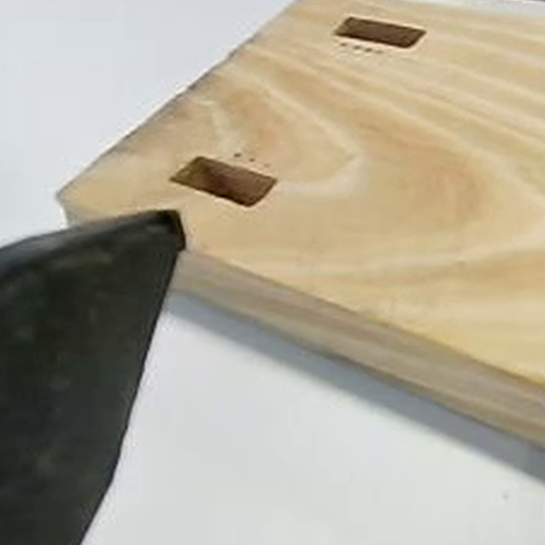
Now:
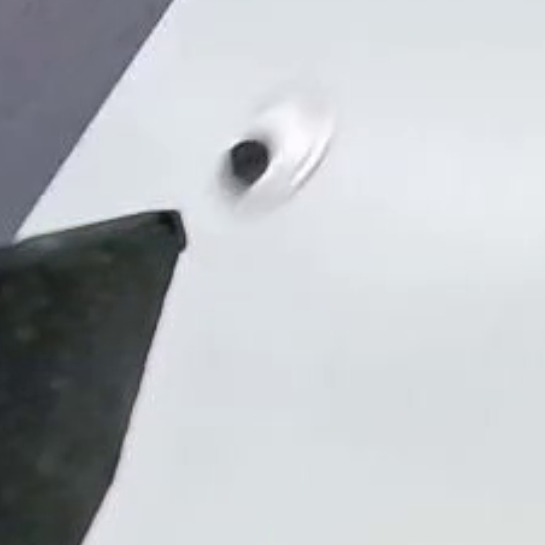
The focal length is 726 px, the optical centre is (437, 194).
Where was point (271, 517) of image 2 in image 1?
out of view
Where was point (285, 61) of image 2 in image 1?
out of view
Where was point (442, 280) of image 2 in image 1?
out of view
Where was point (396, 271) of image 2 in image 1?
out of view
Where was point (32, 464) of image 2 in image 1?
on the gripper
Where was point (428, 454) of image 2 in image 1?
out of view
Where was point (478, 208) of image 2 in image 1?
out of view
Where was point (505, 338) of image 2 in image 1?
out of view
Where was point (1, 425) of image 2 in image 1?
on the gripper
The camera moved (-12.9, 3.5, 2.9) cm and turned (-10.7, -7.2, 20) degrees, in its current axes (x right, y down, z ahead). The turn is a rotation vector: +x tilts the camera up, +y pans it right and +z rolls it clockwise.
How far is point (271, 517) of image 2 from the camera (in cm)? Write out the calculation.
Match in image 1: out of view, so can't triangulate
Depth by eye ≈ 21.4 cm
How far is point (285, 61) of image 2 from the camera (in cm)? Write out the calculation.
Match in image 1: out of view, so can't triangulate
Depth by eye ≈ 32.6 cm
